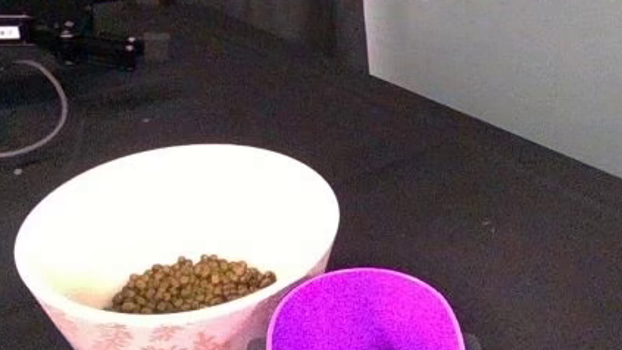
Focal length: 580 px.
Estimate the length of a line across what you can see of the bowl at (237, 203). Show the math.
True span ≈ 12.9 cm
Opposite edges: (73, 348), (306, 166)
Apparent span = sqrt((306 - 73)^2 + (348 - 166)^2) = 296 px
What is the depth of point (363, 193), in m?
0.414
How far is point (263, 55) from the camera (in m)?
0.677
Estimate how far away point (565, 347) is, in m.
0.286
